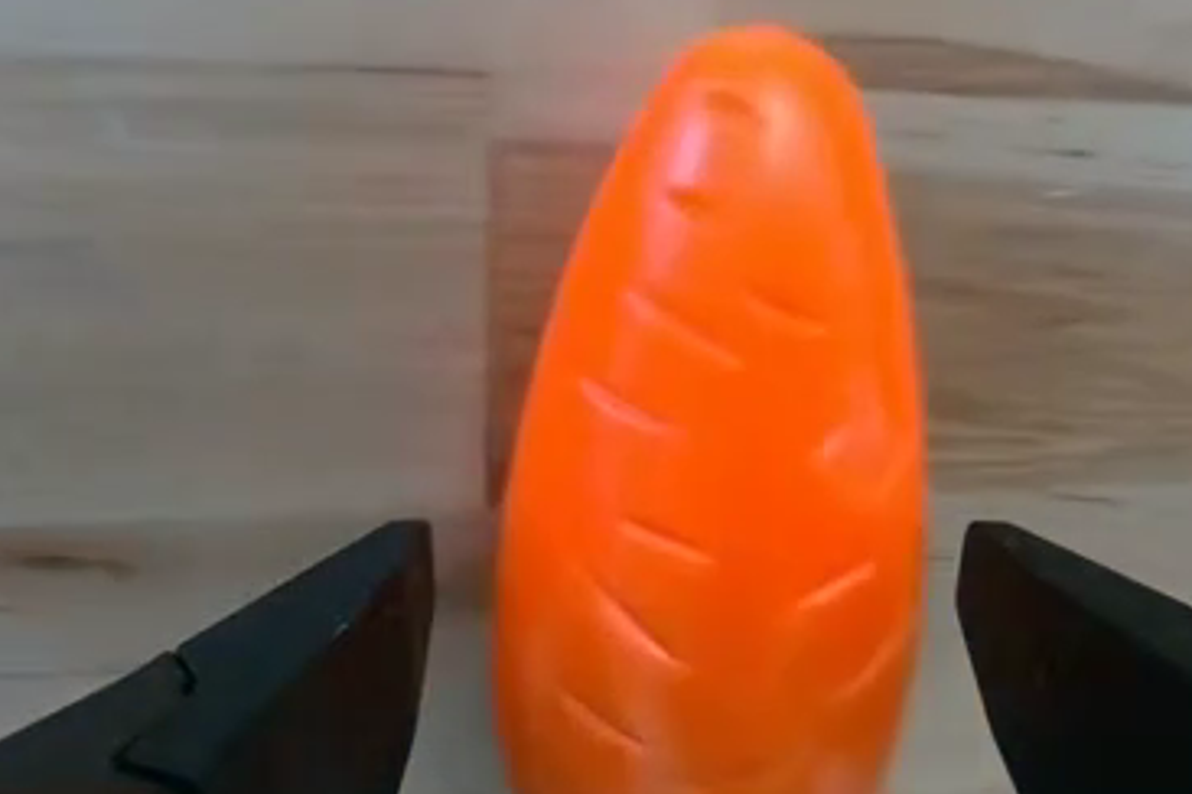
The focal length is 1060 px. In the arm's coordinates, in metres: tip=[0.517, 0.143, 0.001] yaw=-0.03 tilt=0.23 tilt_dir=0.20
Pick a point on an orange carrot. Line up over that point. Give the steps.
Orange carrot: pixel (708, 463)
Going straight down, the gripper lands at: (721, 577)
Error right in the image ≈ -0.010 m
Error up in the image ≈ 0.023 m
Image right, in the arm's axes = (cos(yaw), sin(yaw)) = (cos(-0.03), sin(-0.03)) = (1.000, -0.030)
Image up, in the arm's axes = (-sin(yaw), cos(yaw)) = (0.030, 1.000)
Move = error right × image right + error up × image up = -0.010 × (1.000, -0.030) + 0.023 × (0.030, 1.000) = (-0.009, 0.023) m
Goal = tip + move = (0.517, 0.143) + (-0.009, 0.023) = (0.508, 0.166) m
Distance to move = √((-0.009)² + 0.023²) = 0.025 m
Lined up before the move (within 0.02 m)? 0.025 ≥ 0.02, so no
